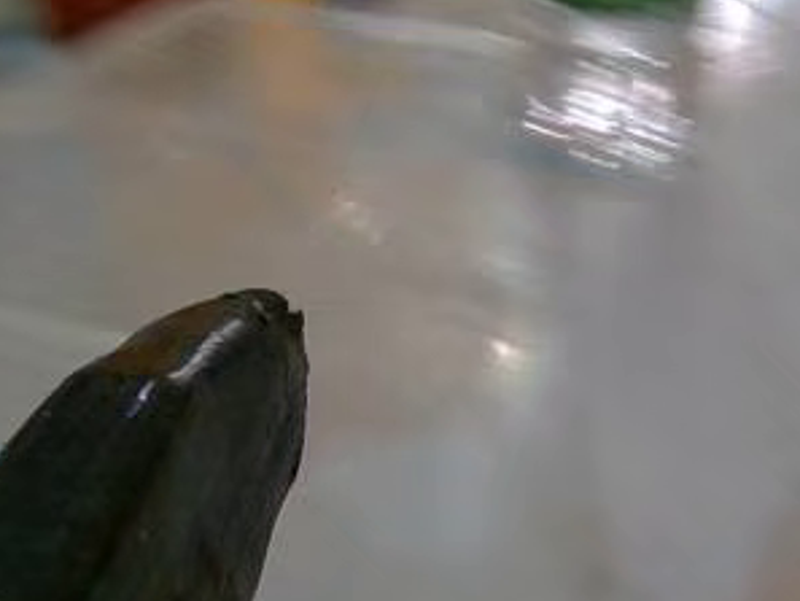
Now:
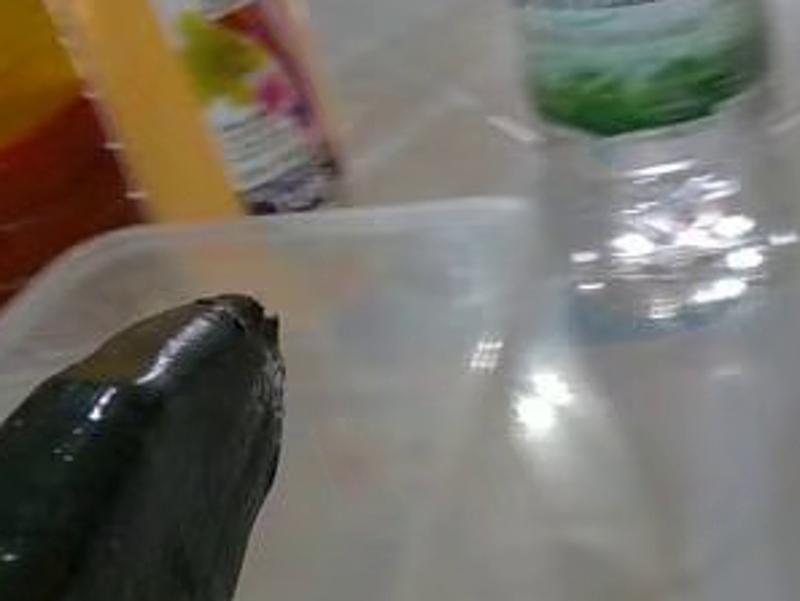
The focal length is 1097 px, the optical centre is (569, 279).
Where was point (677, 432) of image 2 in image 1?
[570, 230]
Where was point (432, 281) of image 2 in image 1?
[428, 100]
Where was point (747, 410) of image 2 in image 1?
[624, 229]
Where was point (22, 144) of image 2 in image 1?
out of view
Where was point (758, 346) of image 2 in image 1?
[649, 196]
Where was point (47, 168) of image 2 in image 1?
out of view
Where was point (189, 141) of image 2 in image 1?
out of view
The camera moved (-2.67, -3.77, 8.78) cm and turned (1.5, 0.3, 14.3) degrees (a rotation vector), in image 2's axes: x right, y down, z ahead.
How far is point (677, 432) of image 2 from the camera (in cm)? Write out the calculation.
In image 1: (570, 230)
Lens distortion: small
Without the rotation = (570, 230) rotated by (-1.5, -0.3, -14.3) degrees = (556, 260)
Shift in y = 260 - 432 = -172 px
Pixels from centre = 260 - 279 = -19 px
Depth = (focal length × move down - pixels from centre × move ahead) / shift = (1097 × (-3.77) - (-19) × 8.78) / (-172) = (-4135.69 - (-166.82)) / (-172) = -3968.87 / (-172) = 23.1 cm
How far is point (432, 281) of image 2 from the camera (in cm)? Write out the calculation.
In image 1: (428, 100)
Lens distortion: small
Without the rotation = (428, 100) rotated by (-1.5, -0.3, -14.3) degrees = (387, 170)
Shift in y = 170 - 281 = -111 px
Pixels from centre = 170 - 279 = -109 px
Depth = (focal length × move down - pixels from centre × move ahead) / shift = (1097 × (-3.77) - (-109) × 8.78) / (-111) = (-4135.69 - (-957.02)) / (-111) = -3178.67 / (-111) = 28.6 cm
